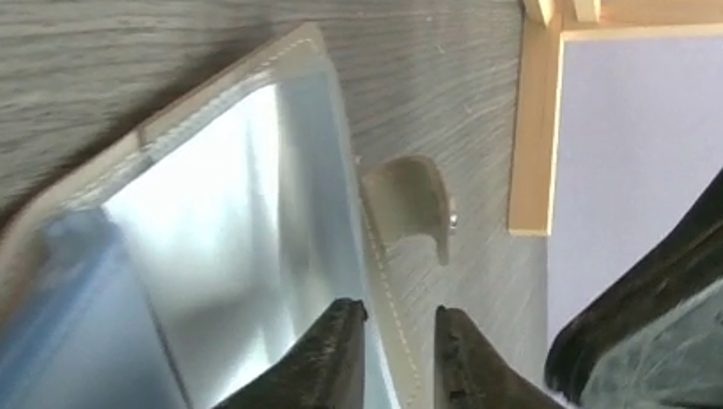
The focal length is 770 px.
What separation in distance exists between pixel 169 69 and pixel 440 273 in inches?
7.30

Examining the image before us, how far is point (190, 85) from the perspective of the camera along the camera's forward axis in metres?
0.14

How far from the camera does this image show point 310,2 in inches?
7.46

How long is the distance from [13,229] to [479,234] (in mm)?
280

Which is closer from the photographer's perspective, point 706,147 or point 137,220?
point 137,220

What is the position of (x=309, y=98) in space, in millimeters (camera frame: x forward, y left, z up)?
(161, 11, 22)

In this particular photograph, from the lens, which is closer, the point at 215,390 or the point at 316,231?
the point at 215,390

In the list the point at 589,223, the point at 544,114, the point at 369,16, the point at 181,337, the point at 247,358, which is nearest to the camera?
the point at 181,337

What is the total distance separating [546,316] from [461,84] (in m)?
0.31

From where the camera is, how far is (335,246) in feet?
0.55

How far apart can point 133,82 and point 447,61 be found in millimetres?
194

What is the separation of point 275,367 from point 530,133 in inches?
14.04

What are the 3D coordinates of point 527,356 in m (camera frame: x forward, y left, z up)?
(0.508, -0.112, -0.103)

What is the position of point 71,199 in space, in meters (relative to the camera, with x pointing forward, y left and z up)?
(0.112, 0.041, 0.001)

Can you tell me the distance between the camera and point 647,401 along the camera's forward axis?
14.6cm

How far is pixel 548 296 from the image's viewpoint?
62.2cm

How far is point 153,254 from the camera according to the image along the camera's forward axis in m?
0.12

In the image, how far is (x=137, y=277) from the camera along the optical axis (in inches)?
4.76

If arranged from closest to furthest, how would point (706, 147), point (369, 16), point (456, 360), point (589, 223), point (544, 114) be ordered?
1. point (456, 360)
2. point (369, 16)
3. point (544, 114)
4. point (706, 147)
5. point (589, 223)

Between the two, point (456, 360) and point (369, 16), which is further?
point (369, 16)

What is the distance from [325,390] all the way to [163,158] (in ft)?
0.17

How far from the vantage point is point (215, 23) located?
0.15 m

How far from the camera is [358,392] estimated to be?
12.5 centimetres
